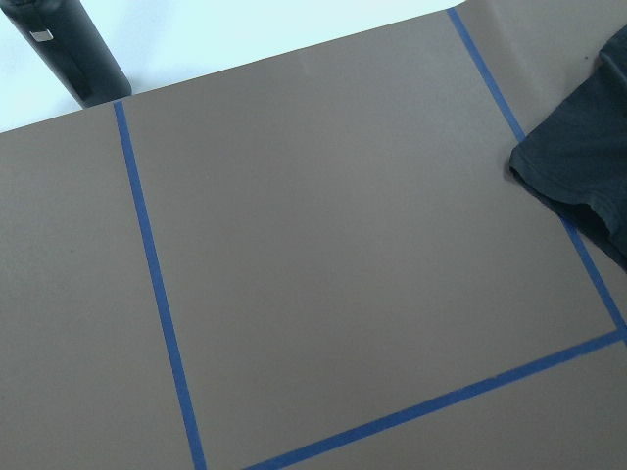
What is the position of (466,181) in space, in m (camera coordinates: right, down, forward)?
(0.157, -0.058, 0.469)

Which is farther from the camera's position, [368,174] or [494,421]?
[368,174]

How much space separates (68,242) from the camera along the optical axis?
44.9cm

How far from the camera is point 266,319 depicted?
0.42 meters

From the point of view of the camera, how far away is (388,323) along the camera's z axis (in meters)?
0.42

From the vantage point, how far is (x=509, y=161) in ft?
1.55

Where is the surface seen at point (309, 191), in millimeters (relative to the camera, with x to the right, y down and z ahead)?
(-5, -47, 466)

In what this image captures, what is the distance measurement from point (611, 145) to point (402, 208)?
23.8cm

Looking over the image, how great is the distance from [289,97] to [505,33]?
263 mm

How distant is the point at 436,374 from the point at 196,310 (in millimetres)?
228

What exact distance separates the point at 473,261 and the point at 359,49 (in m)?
0.27

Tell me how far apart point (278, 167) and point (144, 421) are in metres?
0.27

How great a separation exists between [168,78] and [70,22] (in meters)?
0.17

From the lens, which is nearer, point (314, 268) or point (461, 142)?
point (314, 268)

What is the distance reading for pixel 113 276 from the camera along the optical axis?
438 millimetres

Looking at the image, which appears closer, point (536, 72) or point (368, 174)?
point (368, 174)

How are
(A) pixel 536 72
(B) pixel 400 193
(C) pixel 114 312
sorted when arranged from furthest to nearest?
(A) pixel 536 72, (B) pixel 400 193, (C) pixel 114 312

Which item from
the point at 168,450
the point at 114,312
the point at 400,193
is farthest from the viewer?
the point at 400,193

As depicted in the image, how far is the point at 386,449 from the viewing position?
0.39m

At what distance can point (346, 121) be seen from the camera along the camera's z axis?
1.613 feet

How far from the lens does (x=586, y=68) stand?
1.686 ft

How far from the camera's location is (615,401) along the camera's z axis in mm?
402

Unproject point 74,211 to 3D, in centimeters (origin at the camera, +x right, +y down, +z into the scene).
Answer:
(-24.1, -2.7, 45.9)
